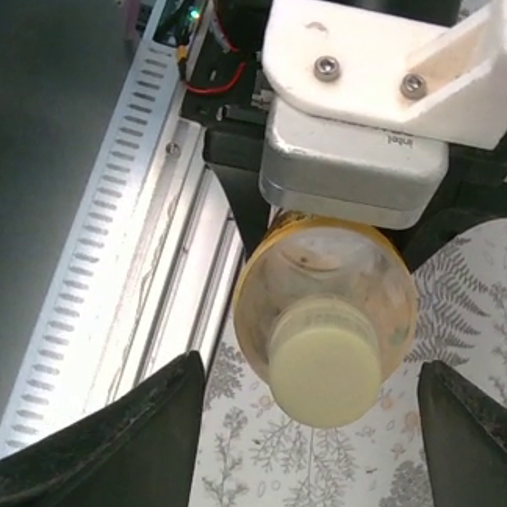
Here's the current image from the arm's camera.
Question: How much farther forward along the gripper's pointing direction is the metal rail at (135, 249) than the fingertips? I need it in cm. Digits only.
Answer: 25.2

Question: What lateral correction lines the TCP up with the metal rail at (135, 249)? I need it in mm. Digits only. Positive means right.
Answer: -141

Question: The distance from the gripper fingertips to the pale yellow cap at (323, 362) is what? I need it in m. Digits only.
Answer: 0.008

